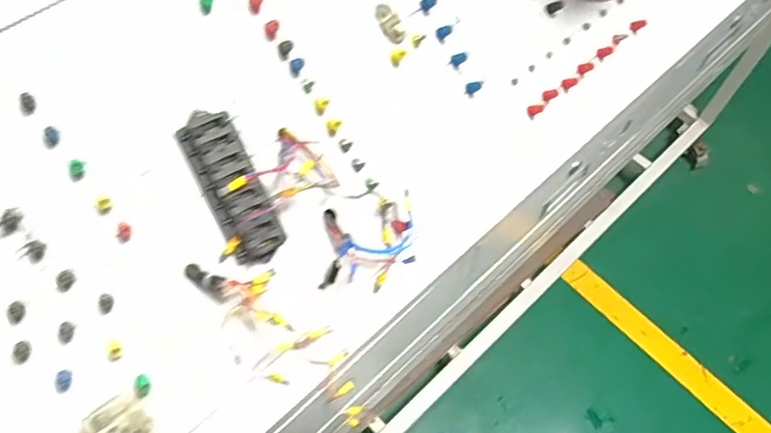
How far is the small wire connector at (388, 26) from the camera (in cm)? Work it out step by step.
Edge pixels: (381, 3), (398, 44)
True size ≈ 4.7 cm
Size in the image = √((398 − 381)² + (44 − 3)²) = 44 px
Focal length ≈ 580 px
Depth = focal length × true size / size in the image = 580 × 4.7 / 44 = 62.0 cm
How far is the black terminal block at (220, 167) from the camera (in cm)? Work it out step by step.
Edge pixels: (194, 110), (268, 260)
True size ≈ 15.1 cm
Size in the image = √((268 − 194)² + (260 − 110)²) = 167 px
Depth = focal length × true size / size in the image = 580 × 15.1 / 167 = 52.4 cm
